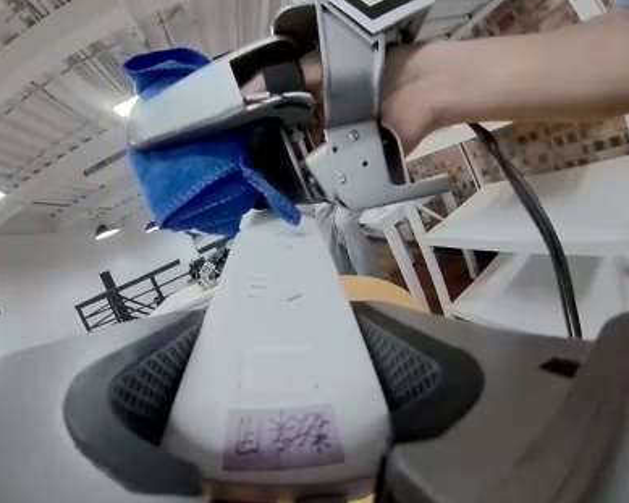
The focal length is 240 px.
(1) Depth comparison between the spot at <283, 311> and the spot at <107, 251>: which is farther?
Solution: The spot at <107, 251> is further.
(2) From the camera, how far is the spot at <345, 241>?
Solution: About 1.5 m.
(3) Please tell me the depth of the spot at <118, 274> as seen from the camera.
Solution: Around 3.8 m.
